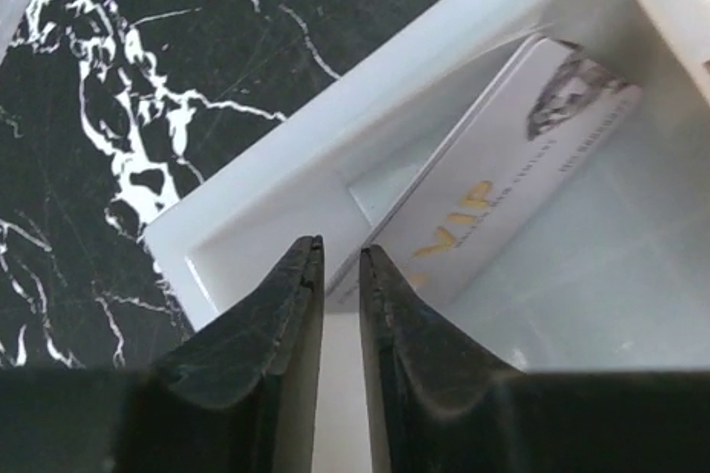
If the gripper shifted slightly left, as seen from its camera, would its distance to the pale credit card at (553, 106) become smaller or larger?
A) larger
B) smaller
A
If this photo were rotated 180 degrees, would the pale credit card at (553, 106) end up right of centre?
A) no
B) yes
A
